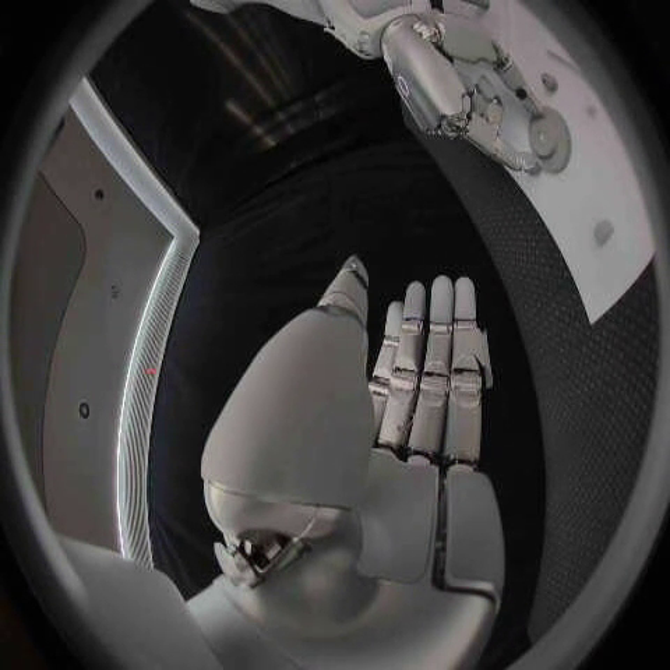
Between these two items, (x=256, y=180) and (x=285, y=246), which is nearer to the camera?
(x=285, y=246)

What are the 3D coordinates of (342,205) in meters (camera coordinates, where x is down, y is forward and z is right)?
(-0.442, 0.741, 0.021)

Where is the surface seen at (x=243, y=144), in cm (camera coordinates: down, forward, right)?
(-102.7, 94.0, -62.9)

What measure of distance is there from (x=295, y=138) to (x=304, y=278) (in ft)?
2.78

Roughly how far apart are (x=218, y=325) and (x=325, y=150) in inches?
40.33

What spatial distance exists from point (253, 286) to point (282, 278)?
176mm

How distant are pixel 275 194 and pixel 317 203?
414 mm

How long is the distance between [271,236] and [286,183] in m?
0.39

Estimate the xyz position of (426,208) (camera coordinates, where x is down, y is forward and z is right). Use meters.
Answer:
(-0.360, 0.575, 0.313)

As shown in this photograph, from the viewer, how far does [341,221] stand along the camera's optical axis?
2.337 ft

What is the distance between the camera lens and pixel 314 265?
2.263 feet

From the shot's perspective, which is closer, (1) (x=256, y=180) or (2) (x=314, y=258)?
(2) (x=314, y=258)

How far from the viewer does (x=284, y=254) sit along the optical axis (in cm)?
78.8

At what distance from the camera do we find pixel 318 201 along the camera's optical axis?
0.82 meters

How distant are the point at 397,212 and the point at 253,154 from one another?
1082 mm

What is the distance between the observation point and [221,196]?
1255 millimetres

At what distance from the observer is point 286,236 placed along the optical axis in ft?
2.71

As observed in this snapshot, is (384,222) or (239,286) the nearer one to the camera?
(384,222)

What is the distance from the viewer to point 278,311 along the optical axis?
2.297 feet

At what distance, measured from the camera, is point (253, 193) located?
1.22 m

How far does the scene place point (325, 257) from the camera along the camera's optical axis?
68.1 centimetres
